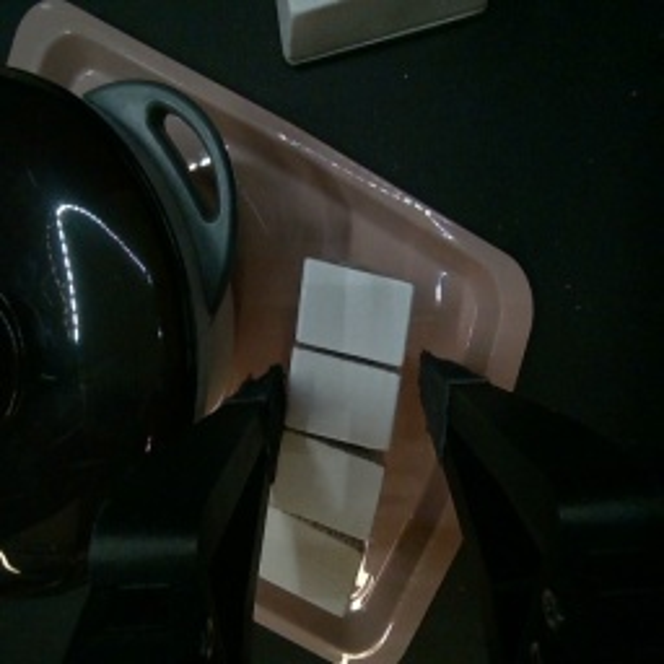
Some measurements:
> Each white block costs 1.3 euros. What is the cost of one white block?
1.3 euros
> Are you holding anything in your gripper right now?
No, my gripper's fingers are open on either side of some white blocks, and I don't appear to be holding anything.
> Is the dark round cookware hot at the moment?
I can't tell its temperature from a photo.
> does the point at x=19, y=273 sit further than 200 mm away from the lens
No
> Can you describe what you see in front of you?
I see a glossy pinkish tray on a dark surface, with a row of four whitish rectangular blocks in it. A shiny dark round pot or pan with a grey loop handle is on the left, and part of another pale object shows at the top. My two dark gripper fingers reach in from the bottom.
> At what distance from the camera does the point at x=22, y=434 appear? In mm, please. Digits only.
106
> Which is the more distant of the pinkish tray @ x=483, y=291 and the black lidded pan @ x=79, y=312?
pinkish tray
